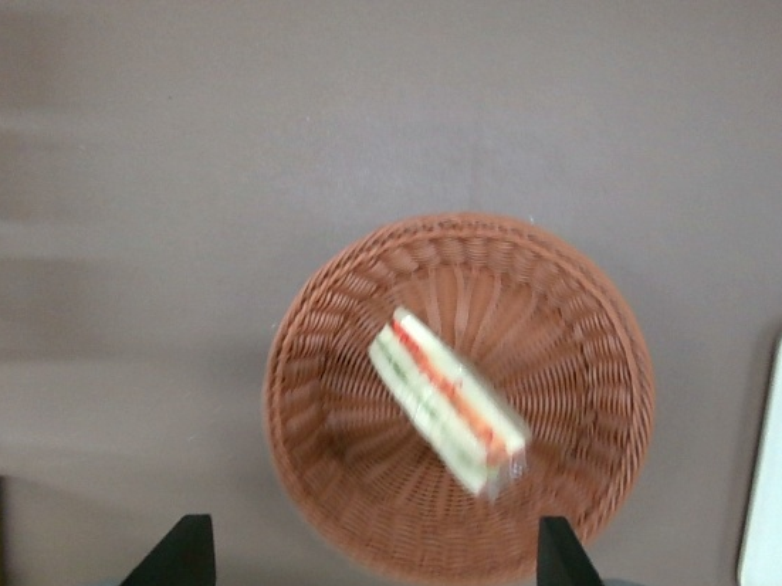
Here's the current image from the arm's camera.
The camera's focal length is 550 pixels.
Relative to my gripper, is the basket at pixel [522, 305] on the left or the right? Right
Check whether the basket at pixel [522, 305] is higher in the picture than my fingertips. Yes
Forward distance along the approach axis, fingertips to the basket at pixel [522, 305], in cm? 28.6cm
